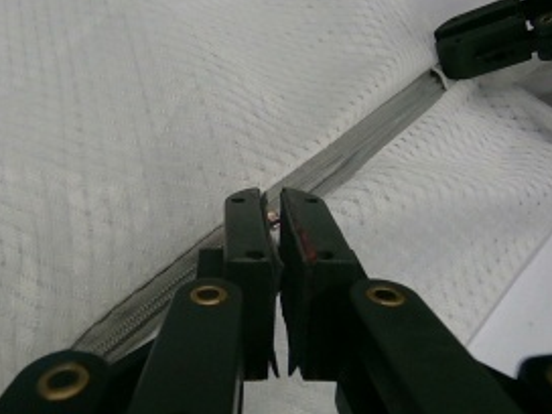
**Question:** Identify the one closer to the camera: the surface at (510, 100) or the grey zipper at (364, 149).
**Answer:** grey zipper at (364, 149)

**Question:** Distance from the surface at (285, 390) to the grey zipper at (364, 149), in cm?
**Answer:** 11.5

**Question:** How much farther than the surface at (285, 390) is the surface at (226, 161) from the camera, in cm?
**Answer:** 3.3

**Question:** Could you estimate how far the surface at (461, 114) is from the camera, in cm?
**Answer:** 23.8

